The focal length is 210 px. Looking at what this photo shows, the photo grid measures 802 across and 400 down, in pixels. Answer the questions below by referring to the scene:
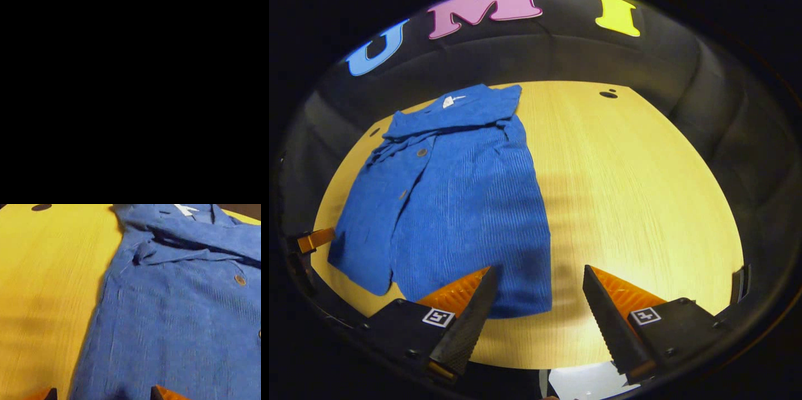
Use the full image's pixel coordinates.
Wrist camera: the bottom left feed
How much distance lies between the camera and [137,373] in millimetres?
184

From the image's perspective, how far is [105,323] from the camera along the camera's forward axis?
214 mm

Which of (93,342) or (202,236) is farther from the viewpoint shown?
(202,236)

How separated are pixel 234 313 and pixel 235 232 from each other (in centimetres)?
25.2

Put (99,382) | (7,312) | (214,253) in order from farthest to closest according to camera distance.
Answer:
(214,253) > (7,312) > (99,382)

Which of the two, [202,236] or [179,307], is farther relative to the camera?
[202,236]

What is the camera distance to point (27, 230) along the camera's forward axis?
351mm

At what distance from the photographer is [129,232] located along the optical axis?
0.33m

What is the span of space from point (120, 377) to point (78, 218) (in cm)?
36.1

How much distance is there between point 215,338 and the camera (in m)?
0.22

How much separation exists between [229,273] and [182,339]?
0.507 ft

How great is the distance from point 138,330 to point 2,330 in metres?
0.16

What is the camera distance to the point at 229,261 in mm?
305

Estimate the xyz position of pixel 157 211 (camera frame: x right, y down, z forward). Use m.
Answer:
(0.058, -0.201, 0.364)

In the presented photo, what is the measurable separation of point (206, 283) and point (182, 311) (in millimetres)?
66

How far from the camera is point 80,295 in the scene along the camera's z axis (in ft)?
0.80

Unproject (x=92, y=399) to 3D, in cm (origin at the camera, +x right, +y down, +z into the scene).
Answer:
(-3.1, 9.8, 16.0)

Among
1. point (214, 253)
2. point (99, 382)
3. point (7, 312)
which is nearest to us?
point (99, 382)

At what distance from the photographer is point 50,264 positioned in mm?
281

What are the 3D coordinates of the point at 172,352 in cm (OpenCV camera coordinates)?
(4.5, 5.9, 20.4)

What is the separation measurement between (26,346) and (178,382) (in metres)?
0.16

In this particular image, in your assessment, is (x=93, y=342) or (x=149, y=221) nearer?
(x=93, y=342)

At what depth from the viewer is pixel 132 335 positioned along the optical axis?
211 millimetres
